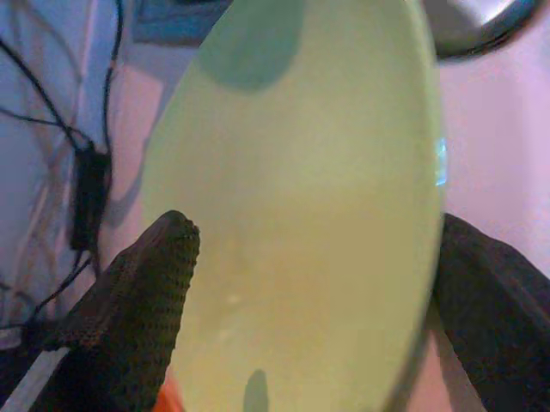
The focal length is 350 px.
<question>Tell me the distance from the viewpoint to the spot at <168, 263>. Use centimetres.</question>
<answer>8.3 cm</answer>
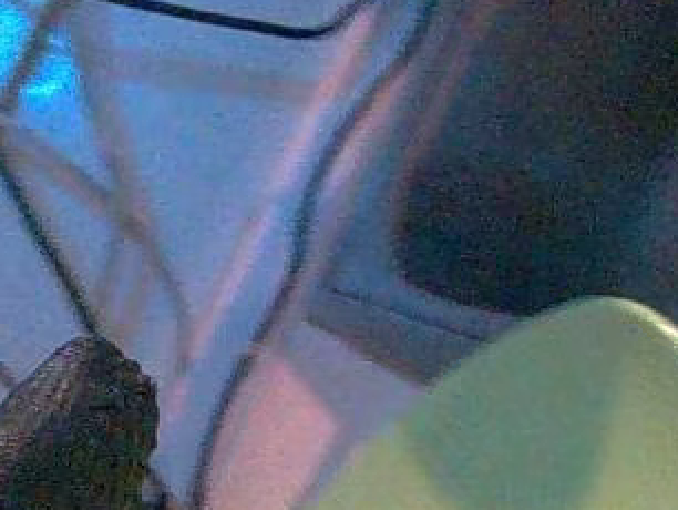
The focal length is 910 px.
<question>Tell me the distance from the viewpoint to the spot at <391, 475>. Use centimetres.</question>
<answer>26.8 cm</answer>
